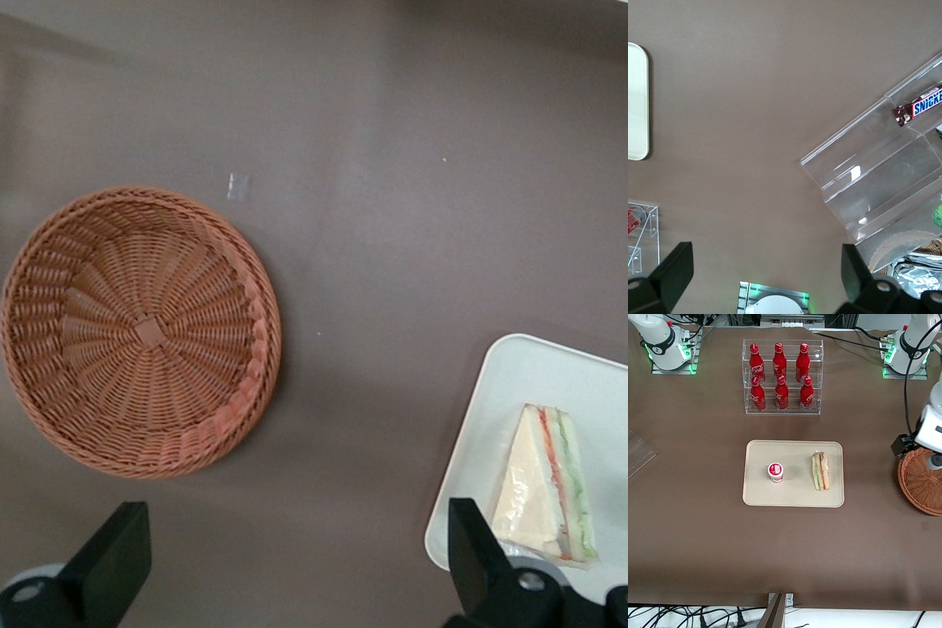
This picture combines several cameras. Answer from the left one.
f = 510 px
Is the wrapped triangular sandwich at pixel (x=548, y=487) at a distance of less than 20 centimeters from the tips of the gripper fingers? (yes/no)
No.
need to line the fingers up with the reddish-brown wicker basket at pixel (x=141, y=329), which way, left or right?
Left.
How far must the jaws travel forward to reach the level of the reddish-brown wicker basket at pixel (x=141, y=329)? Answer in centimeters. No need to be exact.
39 centimeters.
